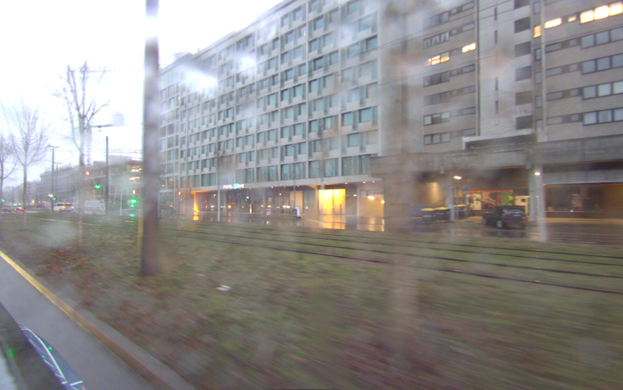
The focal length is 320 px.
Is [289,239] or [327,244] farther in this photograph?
[289,239]

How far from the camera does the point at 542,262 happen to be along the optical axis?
7.47 metres

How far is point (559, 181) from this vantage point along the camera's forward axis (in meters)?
27.6

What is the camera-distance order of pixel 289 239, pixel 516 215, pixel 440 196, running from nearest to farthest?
pixel 289 239 → pixel 516 215 → pixel 440 196

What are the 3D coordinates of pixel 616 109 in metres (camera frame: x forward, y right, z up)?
(33.66, 32.17, 8.56)

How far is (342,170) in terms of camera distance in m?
42.4

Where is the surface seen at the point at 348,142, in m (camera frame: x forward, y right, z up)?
(41.86, 5.42, 6.44)

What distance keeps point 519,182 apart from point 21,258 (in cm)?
3940

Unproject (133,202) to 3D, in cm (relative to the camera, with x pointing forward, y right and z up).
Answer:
(7231, -3866, -195)

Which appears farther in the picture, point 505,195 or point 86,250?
point 505,195

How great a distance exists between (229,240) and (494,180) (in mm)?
33415

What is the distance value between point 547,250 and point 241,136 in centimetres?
5198

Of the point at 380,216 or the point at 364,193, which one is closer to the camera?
the point at 364,193

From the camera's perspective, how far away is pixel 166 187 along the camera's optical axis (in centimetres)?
7934

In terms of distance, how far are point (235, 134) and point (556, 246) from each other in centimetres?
5289

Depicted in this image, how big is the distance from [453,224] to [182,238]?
2340cm

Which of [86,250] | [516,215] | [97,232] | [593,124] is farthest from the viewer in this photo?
[593,124]

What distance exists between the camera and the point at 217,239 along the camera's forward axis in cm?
1232

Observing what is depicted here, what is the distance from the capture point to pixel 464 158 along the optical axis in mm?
31019

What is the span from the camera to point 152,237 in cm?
1332

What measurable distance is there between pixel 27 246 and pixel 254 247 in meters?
7.78

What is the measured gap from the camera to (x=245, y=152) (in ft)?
182

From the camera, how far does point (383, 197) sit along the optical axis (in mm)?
40838
